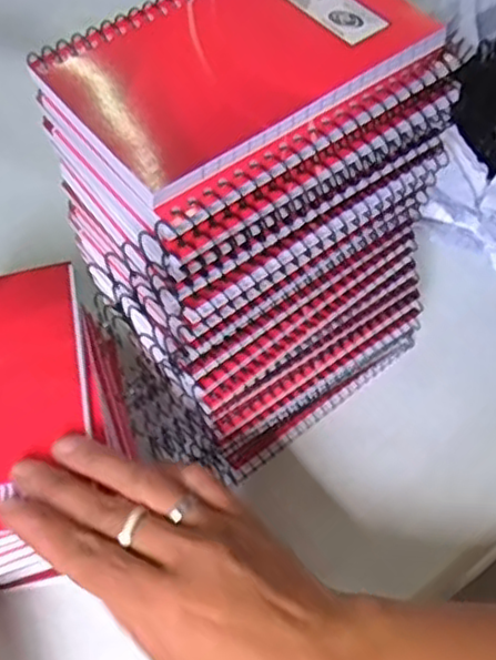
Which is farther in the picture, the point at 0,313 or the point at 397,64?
the point at 0,313

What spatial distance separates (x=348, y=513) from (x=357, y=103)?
215mm

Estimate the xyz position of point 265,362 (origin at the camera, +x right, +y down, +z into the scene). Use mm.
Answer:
(9, 16, 370)

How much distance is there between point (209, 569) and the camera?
278 mm

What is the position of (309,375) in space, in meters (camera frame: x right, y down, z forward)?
(0.031, 0.023, 0.378)

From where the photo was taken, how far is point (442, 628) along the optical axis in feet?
0.966

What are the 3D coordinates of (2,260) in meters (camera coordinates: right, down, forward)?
(-0.154, -0.044, 0.477)

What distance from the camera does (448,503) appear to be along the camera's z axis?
0.394m

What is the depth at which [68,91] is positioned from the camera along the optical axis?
0.261 meters

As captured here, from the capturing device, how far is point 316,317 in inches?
14.60

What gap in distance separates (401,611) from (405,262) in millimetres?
164

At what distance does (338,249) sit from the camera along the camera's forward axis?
13.87 inches

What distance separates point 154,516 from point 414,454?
0.168m

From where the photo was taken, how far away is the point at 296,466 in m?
0.404

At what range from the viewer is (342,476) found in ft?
1.312

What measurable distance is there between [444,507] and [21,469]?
214 mm

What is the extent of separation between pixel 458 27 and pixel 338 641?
1.199 ft

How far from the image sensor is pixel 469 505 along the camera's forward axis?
1.289ft

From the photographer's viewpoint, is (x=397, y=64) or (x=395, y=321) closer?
(x=397, y=64)

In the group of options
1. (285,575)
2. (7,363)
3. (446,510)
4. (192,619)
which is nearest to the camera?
(192,619)

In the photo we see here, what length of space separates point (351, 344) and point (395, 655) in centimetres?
15.4

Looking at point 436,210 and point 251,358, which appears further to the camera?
point 436,210

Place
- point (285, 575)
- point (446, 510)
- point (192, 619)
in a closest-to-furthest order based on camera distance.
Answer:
1. point (192, 619)
2. point (285, 575)
3. point (446, 510)
